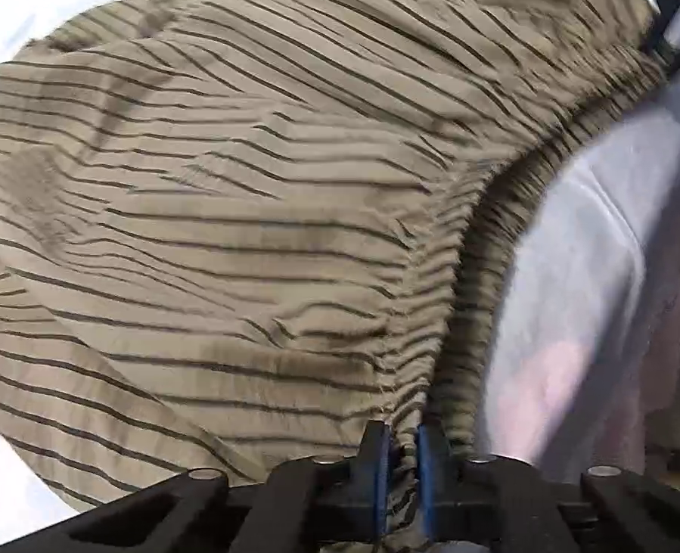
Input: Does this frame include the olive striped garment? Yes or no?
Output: yes
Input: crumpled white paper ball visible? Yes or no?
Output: no
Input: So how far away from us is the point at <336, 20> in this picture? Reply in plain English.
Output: 0.280 metres from the camera.
